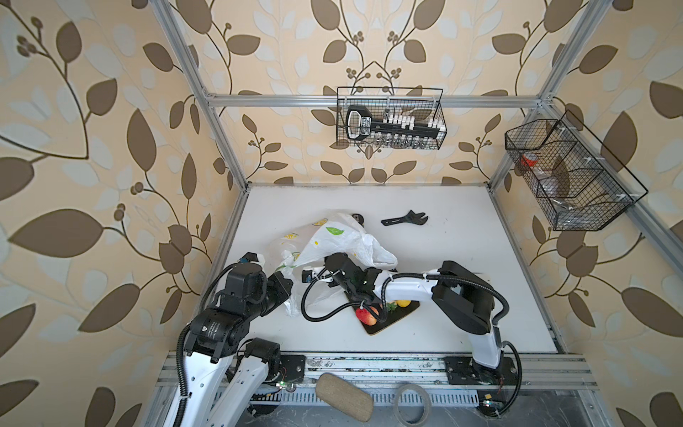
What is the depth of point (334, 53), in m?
0.833
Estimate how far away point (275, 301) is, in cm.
60.0
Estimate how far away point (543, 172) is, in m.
0.836
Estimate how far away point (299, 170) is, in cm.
120.1
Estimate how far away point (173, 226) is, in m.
0.805
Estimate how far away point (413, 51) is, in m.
0.826
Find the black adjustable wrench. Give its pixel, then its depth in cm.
(419, 219), 109.5 cm
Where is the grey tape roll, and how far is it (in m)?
(425, 397), 0.722 m
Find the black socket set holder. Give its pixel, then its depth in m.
(360, 123), 0.856 m
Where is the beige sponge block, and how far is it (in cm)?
(336, 391), 68.9 cm
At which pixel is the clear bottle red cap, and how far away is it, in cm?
(560, 205), 73.3 cm
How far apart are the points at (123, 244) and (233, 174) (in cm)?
61.8
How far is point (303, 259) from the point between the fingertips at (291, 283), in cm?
7.6
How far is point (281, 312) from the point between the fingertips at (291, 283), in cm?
8.3
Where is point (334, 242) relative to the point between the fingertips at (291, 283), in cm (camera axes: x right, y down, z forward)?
10.9, -9.5, 13.1
